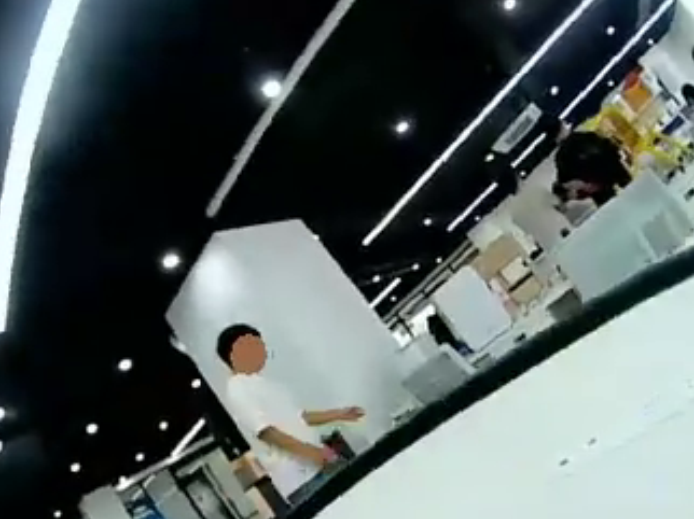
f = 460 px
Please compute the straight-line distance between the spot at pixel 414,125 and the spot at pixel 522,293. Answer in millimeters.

2405 millimeters.

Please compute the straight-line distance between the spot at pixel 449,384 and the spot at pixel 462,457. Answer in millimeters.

1883 millimeters.

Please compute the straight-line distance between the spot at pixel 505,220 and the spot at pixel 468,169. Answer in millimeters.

826 millimeters.

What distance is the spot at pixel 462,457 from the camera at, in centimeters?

64.0 centimeters.

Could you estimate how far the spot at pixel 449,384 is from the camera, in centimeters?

244.2 centimeters.

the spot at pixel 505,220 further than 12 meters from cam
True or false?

False.

